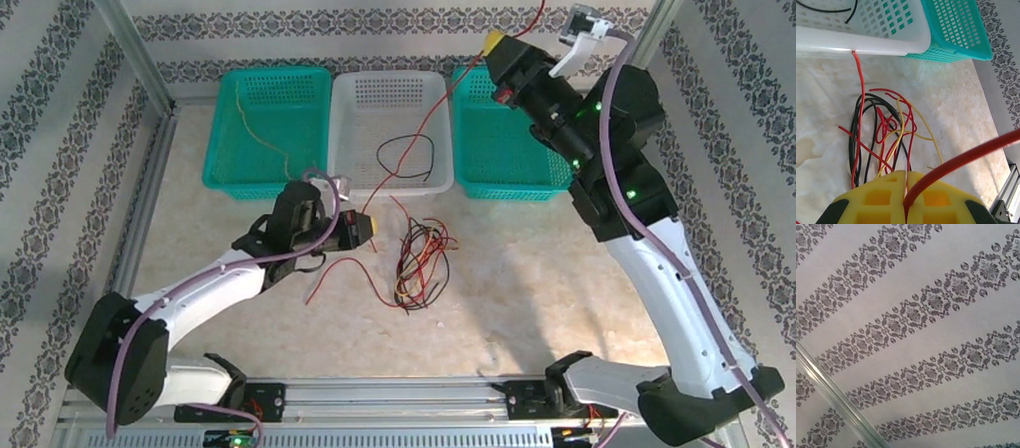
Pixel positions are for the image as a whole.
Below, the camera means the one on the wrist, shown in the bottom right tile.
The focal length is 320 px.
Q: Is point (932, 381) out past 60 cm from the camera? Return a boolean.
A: true
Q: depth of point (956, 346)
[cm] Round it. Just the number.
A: 66
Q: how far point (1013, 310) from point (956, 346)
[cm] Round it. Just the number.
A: 14
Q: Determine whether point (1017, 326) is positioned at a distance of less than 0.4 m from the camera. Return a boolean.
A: false
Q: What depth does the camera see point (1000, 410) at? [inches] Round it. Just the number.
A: 27
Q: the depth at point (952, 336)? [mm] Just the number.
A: 650
